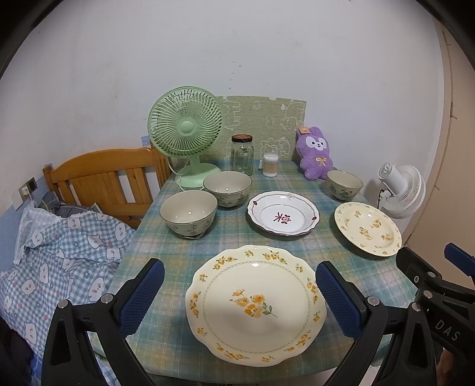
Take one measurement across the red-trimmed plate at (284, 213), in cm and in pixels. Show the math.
True size ≈ 17.5 cm
Edge pixels: (247, 209), (319, 217)
Apparent size = √((319 - 247)² + (217 - 209)²) = 72 px
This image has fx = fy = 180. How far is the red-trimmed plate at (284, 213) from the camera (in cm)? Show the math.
Depth = focal length · true size / apparent size = 180 · 17.5 / 72 = 43.8 cm
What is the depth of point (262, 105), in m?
0.62
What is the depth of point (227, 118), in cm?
64.8
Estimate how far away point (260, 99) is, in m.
0.60
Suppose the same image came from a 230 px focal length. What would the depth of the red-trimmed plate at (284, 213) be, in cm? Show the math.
Depth = focal length · true size / apparent size = 230 · 17.5 / 72 = 55.9 cm
